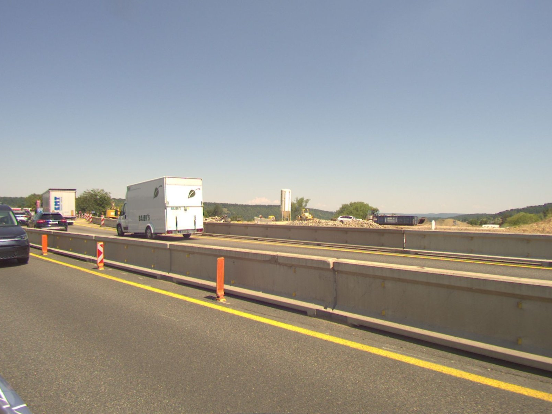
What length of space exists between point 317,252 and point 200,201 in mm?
6989

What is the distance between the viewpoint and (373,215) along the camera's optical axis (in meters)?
63.3

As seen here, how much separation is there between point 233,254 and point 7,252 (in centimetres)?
694

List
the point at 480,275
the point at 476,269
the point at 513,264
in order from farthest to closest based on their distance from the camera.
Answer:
the point at 513,264 > the point at 476,269 > the point at 480,275

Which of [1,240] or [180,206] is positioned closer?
[1,240]

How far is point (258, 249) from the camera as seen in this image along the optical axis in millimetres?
13429

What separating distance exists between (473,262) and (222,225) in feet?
41.2

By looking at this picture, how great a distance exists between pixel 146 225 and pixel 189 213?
3.03 metres

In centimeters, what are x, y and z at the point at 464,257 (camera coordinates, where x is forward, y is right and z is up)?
(1054, 566, -148)

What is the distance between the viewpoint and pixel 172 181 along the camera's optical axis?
15720 mm

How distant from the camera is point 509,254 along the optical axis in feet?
31.7

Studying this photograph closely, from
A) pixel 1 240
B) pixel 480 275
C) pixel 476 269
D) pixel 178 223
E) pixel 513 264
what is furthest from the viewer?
pixel 178 223

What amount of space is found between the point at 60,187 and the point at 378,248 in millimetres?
36199

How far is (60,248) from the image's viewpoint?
11.9m

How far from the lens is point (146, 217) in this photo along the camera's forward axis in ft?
57.7

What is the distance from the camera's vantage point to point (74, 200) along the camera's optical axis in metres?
37.1

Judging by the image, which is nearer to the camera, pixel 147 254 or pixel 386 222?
pixel 147 254

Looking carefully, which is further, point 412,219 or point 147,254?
point 412,219

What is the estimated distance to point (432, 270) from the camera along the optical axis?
28.0 ft

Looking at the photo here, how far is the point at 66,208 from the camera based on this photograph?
121 ft

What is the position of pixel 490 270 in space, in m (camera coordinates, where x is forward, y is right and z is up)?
(8.23, 5.01, -1.46)

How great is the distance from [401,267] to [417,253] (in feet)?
9.38

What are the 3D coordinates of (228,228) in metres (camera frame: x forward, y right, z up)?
(18.70, -2.62, -1.16)
